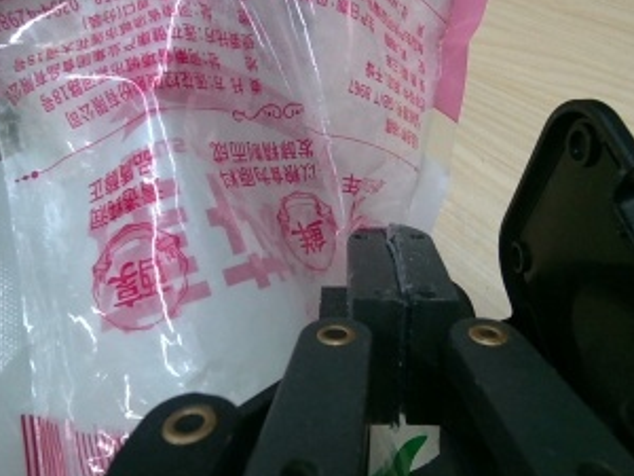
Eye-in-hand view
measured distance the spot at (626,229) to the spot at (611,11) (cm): 32.7
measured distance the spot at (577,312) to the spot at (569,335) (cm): 1.5
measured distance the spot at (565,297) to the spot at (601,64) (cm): 25.8
